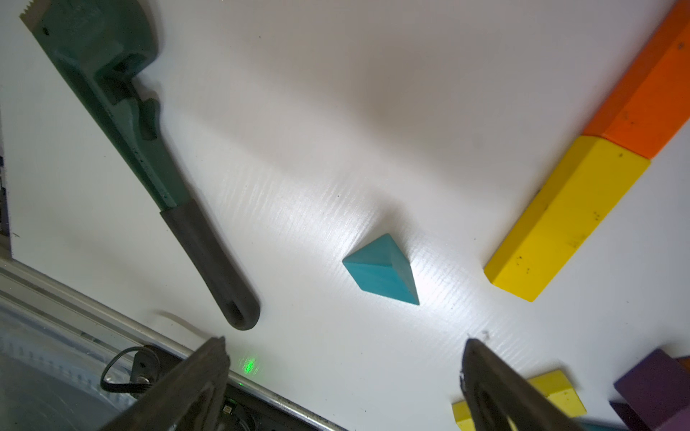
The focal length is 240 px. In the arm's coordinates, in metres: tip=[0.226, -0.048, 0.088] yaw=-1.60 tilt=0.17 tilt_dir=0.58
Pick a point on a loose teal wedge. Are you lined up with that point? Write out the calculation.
Loose teal wedge: at (381, 270)
Spot straight below the gripper: (354, 260)
Gap right in the picture ~ 0.016 m
Gap up in the picture ~ 0.004 m
Picture right, in the arm's axes = (cos(yaw), sin(yaw)) = (cos(-1.60), sin(-1.60)) = (-0.029, -1.000)
Picture up, in the arm's axes = (-sin(yaw), cos(yaw)) = (1.000, -0.029)
Move = gap right * picture right + gap up * picture up = 0.016 * (-0.029, -1.000) + 0.004 * (1.000, -0.029) = (0.004, -0.016) m
New position = tip + move = (0.226, -0.048) + (0.004, -0.016) = (0.230, -0.064) m
Distance to move = sqrt(0.004**2 + (-0.016)**2) = 0.016 m
Lined up (within 0.02 m)? 0.016 < 0.02, so yes
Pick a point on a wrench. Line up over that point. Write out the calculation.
Wrench: at (149, 149)
Spot straight below the gripper: (354, 260)
Gap right in the picture ~ -0.131 m
Gap up in the picture ~ 0.066 m
Picture right, in the arm's axes = (cos(yaw), sin(yaw)) = (cos(-1.60), sin(-1.60)) = (-0.029, -1.000)
Picture up, in the arm's axes = (-sin(yaw), cos(yaw)) = (1.000, -0.029)
Move = gap right * picture right + gap up * picture up = -0.131 * (-0.029, -1.000) + 0.066 * (1.000, -0.029) = (0.070, 0.129) m
New position = tip + move = (0.226, -0.048) + (0.070, 0.129) = (0.296, 0.081) m
Distance to move = sqrt(0.070**2 + 0.129**2) = 0.147 m
Already lined up (within 0.02 m)? 0.147 >= 0.02, so no
